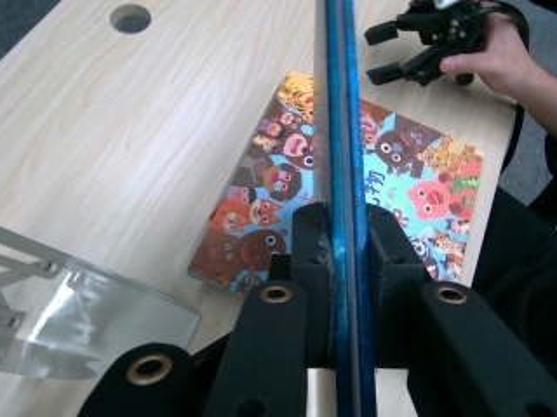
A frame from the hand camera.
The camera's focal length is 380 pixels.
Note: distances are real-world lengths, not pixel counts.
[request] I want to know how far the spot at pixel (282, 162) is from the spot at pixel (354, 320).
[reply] roughly 13.3 in
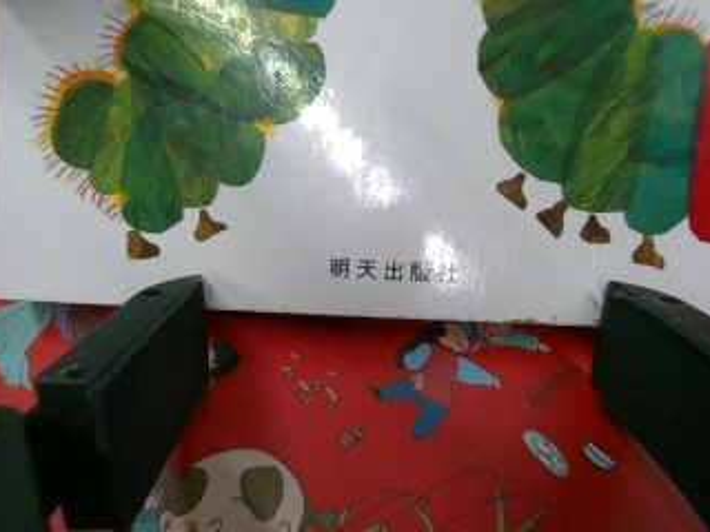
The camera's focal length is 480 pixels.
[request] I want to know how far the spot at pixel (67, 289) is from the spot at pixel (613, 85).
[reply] roughly 4.0 in
